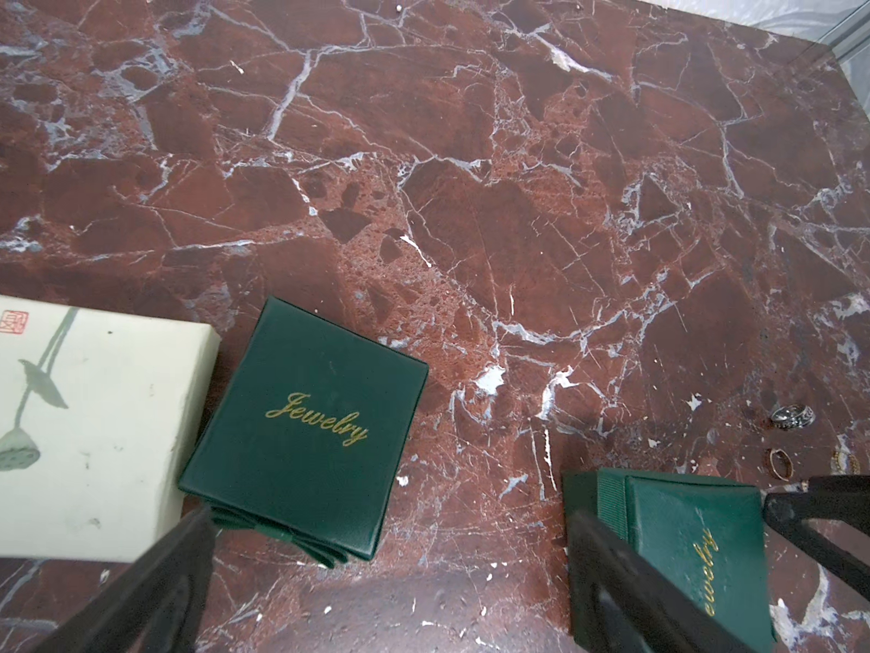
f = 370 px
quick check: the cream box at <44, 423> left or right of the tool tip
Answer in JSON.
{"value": "left"}
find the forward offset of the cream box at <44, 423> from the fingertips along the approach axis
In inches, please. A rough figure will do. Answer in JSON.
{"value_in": 2}
